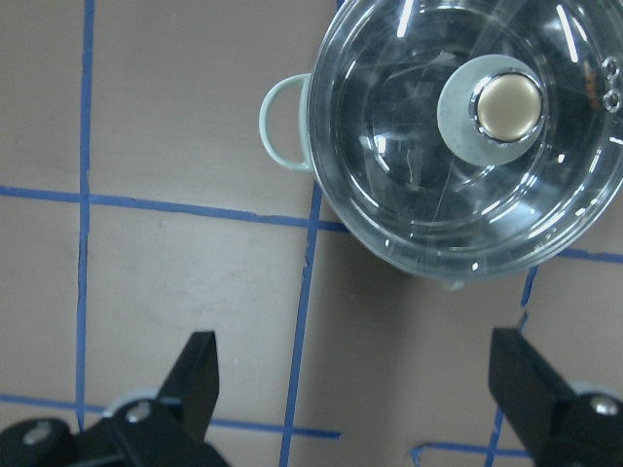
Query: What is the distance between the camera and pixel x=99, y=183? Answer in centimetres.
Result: 45.9cm from the camera.
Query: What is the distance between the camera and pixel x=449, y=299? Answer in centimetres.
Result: 48.4cm from the camera.
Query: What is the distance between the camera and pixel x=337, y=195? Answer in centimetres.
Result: 32.9cm from the camera.
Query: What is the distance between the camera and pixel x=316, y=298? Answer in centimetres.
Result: 48.3cm from the camera.
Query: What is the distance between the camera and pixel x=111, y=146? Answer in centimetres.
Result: 45.3cm from the camera.
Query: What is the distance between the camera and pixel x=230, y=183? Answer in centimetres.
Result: 46.0cm from the camera.
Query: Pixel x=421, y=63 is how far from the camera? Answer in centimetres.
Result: The depth is 39.0cm.
